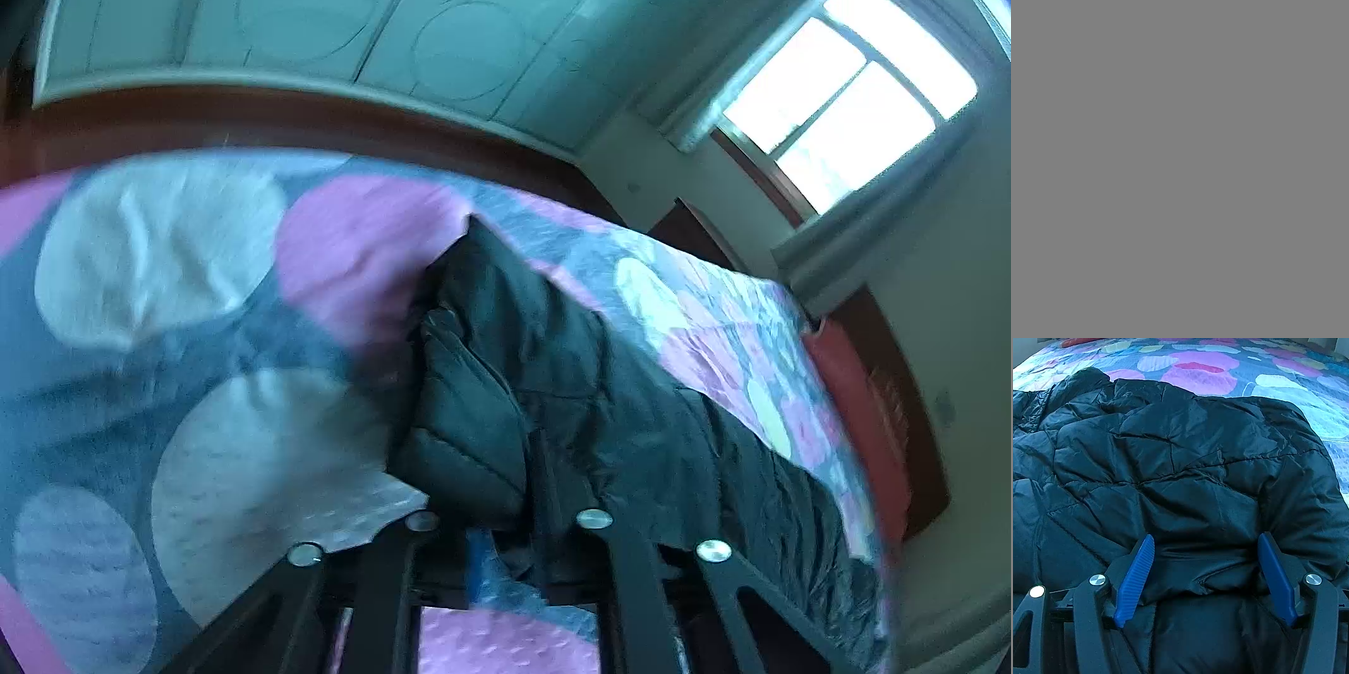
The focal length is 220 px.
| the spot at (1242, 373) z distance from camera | 29.8 centimeters |
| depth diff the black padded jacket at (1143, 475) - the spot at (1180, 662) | 5.4 centimeters |
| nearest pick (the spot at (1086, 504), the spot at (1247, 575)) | the spot at (1247, 575) |
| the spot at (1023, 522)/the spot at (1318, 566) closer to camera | the spot at (1318, 566) |
